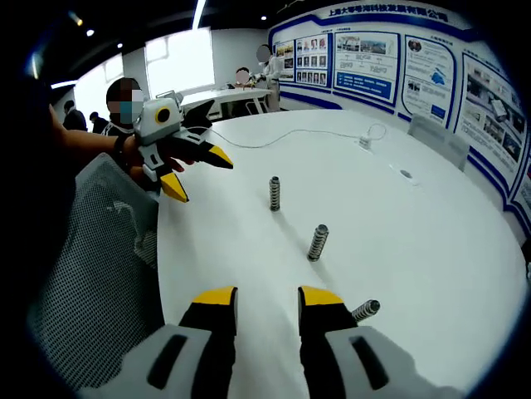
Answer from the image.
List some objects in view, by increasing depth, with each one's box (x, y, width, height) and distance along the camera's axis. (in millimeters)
1. metal spring: [352, 299, 28, 24], 111 mm
2. metal spring: [308, 224, 21, 38], 177 mm
3. metal spring: [270, 176, 10, 35], 251 mm
4. white power adapter: [358, 135, 14, 15], 461 mm
5. white rectangular table: [181, 88, 90, 26], 1745 mm

